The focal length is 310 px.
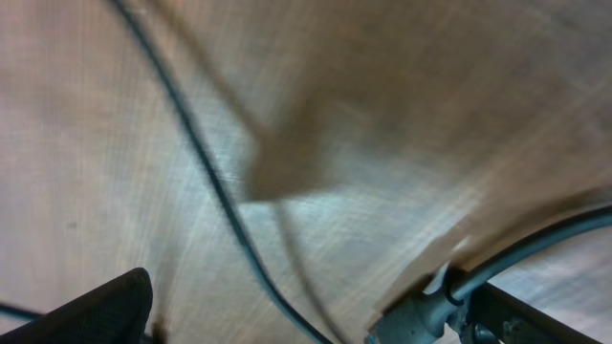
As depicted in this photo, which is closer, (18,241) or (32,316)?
(18,241)

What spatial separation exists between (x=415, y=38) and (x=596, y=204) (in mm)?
57

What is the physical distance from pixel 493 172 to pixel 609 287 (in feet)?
0.144

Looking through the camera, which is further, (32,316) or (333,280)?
(32,316)

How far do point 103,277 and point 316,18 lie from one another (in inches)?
7.22

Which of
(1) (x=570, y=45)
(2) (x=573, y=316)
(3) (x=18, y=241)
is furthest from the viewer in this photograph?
(3) (x=18, y=241)

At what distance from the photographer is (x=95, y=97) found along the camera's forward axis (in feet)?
0.366

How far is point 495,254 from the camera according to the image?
0.280 ft

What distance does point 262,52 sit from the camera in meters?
0.082

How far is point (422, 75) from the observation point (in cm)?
7.2

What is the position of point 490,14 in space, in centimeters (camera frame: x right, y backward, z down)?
(3.8, -6.2, -3.2)

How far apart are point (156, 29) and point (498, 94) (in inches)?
3.63

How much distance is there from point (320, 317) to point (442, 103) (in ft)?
0.314

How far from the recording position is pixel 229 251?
12.6 centimetres

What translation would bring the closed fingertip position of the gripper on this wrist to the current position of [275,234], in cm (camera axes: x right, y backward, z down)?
(-1.0, -1.7, -1.2)

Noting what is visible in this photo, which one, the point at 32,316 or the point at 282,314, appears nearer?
the point at 282,314

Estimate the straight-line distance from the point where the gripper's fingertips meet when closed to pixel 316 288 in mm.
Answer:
26

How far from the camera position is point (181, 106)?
0.328 feet

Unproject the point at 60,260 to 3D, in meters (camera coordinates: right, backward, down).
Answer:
(-0.146, -0.185, 0.054)

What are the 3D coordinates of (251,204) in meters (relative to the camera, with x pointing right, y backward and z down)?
(-0.018, -0.110, 0.012)

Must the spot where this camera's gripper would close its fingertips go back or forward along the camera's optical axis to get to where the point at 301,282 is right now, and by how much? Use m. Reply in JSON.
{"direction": "forward", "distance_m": 0.025}

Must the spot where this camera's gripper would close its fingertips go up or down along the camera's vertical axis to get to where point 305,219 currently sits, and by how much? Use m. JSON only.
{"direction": "up", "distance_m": 0.019}

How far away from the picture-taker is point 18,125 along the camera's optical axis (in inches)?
5.34

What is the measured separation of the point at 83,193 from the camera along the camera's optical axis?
0.470 feet

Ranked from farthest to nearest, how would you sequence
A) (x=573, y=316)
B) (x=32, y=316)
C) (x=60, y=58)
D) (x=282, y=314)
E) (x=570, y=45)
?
(x=32, y=316)
(x=282, y=314)
(x=60, y=58)
(x=573, y=316)
(x=570, y=45)

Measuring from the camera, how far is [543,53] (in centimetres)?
6.2
